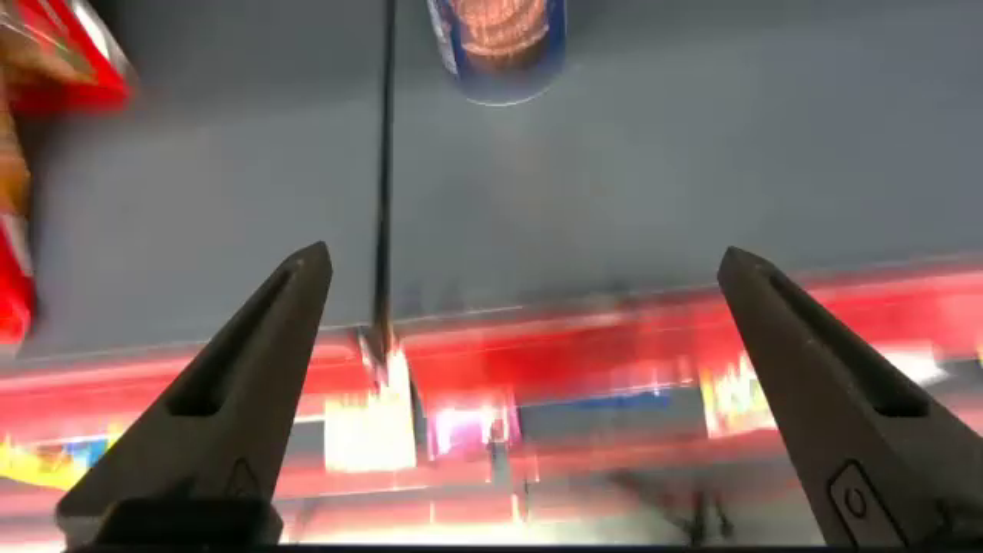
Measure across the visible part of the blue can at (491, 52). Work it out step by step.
Physical size ≈ 5.7 cm
Endpoints: (441, 52), (564, 52)
Size in the image = 564 − 441 = 123 px
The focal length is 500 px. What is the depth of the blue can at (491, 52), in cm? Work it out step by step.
Distance = focal length × physical size / size in the image = 500 × 5.7 / 123 = 23.2 cm
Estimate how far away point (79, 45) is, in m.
0.286
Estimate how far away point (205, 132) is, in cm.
26.5
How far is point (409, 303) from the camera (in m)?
0.202
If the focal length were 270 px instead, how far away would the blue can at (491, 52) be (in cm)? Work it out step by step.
Distance = focal length × physical size / size in the image = 270 × 5.7 / 123 = 12.5 cm
